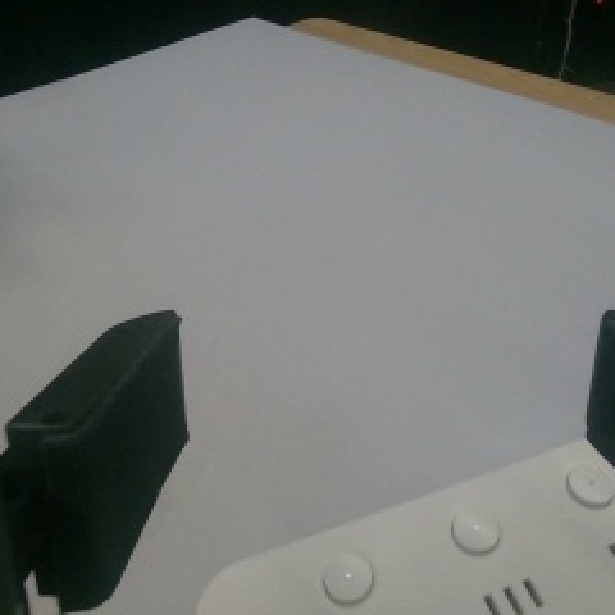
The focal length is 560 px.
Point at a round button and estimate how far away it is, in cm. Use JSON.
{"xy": [349, 575], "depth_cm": 16.1}
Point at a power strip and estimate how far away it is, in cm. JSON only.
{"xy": [539, 541], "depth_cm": 16.5}
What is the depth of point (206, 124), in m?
0.47
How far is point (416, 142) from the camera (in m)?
0.42
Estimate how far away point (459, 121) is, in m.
0.44
